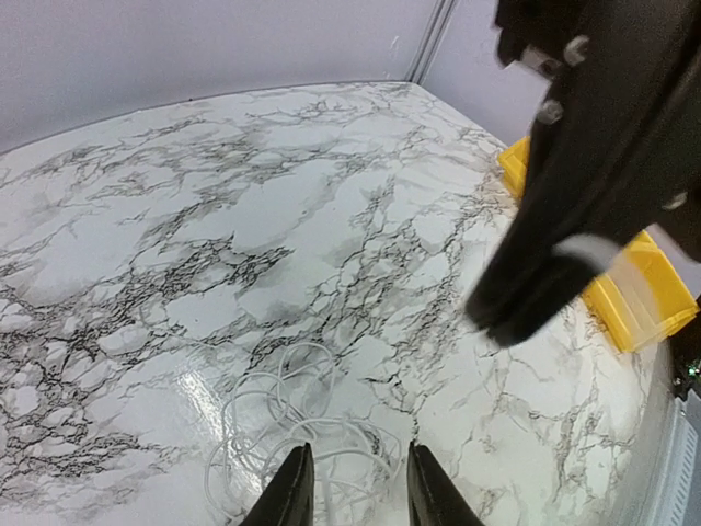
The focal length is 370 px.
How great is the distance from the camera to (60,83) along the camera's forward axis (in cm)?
32.3

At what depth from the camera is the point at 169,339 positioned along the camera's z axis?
0.792 ft

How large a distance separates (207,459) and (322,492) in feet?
0.247

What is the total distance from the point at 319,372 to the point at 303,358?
1.5 centimetres

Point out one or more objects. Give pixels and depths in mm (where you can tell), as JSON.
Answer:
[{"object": "whitish cable", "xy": [279, 421]}, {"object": "marble table", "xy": [220, 219], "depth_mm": 331}]

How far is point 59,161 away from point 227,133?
0.214 metres

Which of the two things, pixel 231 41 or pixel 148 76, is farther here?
pixel 231 41

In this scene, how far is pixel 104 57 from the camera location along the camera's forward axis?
13.59 inches

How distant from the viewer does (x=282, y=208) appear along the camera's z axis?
1.194 ft

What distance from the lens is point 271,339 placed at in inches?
10.56

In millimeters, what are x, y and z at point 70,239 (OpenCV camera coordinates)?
(-257, -28, 263)

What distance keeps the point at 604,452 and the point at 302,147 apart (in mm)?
486

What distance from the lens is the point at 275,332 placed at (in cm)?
27.2

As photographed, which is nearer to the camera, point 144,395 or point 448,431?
point 144,395

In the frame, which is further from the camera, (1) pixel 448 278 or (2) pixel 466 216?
(2) pixel 466 216

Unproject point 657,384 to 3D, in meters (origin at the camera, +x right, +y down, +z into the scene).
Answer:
(0.394, 0.149, 0.359)

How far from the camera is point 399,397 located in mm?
266

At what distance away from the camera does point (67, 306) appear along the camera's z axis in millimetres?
226
